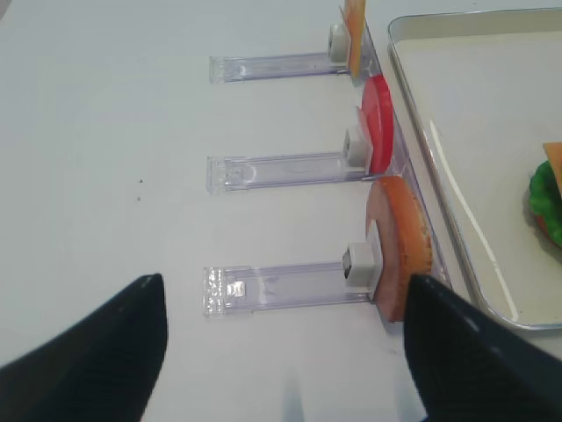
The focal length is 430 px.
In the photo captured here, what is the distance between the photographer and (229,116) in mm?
458

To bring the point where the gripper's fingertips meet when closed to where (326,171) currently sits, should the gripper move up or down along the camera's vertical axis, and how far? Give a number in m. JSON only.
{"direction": "up", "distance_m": 0.046}

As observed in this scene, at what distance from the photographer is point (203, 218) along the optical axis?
384 millimetres

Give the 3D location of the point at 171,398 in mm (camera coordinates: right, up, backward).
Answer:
(-76, -142, -298)

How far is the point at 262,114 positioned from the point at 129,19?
0.260 metres

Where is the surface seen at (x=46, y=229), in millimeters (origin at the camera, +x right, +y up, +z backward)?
(-210, -34, -388)

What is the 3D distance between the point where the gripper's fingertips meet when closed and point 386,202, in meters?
0.168

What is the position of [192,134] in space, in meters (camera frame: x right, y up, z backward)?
(-0.092, 0.058, -0.445)

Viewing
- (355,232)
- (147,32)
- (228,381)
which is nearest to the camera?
(228,381)

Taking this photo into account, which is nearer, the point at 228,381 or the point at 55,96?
the point at 228,381

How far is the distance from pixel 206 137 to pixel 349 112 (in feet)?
0.498

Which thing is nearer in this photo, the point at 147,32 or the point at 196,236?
the point at 196,236

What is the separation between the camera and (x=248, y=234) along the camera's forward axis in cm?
37.2

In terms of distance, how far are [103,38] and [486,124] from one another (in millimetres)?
463

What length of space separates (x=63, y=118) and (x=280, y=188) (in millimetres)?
257

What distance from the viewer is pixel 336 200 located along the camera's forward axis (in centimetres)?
38.6

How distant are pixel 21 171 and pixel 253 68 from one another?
26.7 centimetres

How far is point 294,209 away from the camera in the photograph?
1.262 ft

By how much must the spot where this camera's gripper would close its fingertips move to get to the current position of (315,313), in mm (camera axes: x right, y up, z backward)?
(25, -65, -206)

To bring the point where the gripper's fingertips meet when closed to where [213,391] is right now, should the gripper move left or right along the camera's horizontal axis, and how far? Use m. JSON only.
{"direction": "left", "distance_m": 0.048}

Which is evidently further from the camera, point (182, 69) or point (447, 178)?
point (182, 69)

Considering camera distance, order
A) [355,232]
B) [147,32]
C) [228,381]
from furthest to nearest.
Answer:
[147,32] → [355,232] → [228,381]

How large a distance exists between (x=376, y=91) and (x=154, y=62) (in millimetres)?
294

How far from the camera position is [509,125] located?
41.4 cm

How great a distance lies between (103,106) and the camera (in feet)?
1.565

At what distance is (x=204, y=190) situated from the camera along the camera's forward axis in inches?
15.83

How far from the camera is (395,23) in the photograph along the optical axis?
1.629 feet
